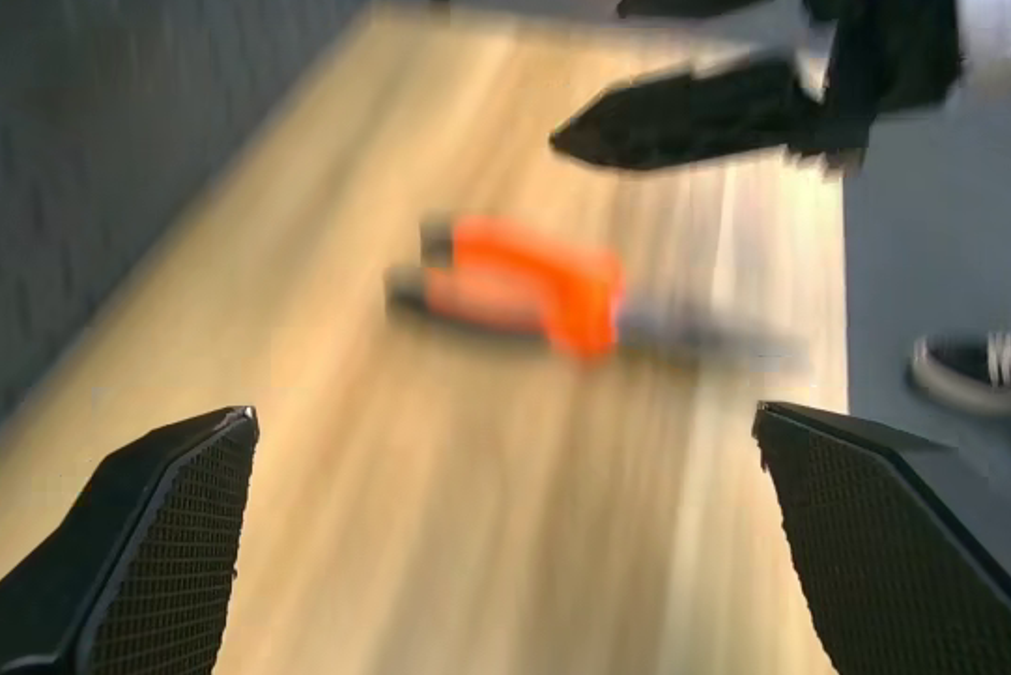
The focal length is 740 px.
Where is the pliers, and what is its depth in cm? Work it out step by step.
Position in the image: (494, 277)
Endpoints: (422, 256), (791, 359)
Apparent size = √((791 − 422)² + (359 − 256)²) = 383 px
True size ≈ 15.3 cm
Depth = focal length × true size / apparent size = 740 × 15.3 / 383 = 29.6 cm
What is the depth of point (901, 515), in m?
0.07
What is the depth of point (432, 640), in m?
0.22
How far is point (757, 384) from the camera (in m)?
0.27
